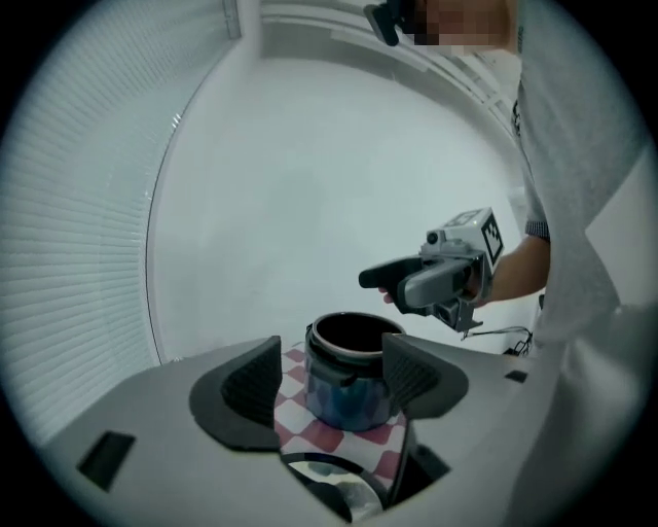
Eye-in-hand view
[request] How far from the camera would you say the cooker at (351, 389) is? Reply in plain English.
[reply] Measured from the camera, the cooker at (351, 389) is 223 millimeters away.
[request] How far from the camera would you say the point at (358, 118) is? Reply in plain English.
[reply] Measured from the camera, the point at (358, 118) is 738 millimeters away.
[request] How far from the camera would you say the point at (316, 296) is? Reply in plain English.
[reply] Measured from the camera, the point at (316, 296) is 706 millimeters away.
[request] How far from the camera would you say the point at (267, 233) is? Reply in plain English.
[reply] Measured from the camera, the point at (267, 233) is 660 millimeters away.
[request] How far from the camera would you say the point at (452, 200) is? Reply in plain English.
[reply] Measured from the camera, the point at (452, 200) is 887 millimeters away.
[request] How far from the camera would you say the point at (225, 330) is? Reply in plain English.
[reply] Measured from the camera, the point at (225, 330) is 623 millimeters away.
